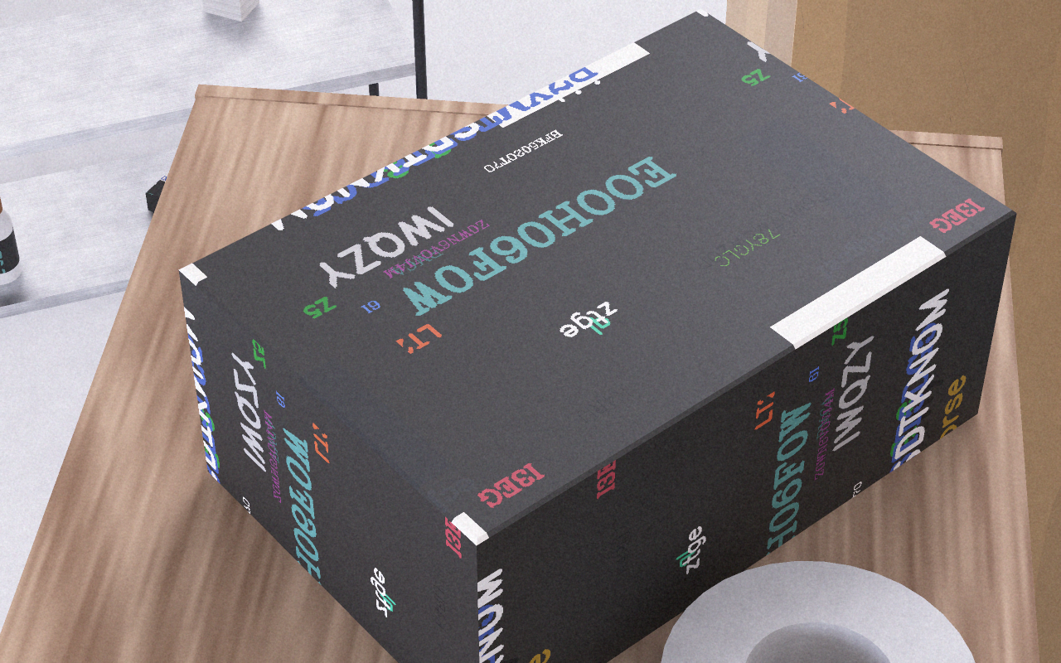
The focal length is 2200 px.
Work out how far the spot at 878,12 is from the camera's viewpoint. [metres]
1.203
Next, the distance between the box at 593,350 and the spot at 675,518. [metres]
0.040
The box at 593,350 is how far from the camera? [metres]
0.461
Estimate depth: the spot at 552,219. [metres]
0.492
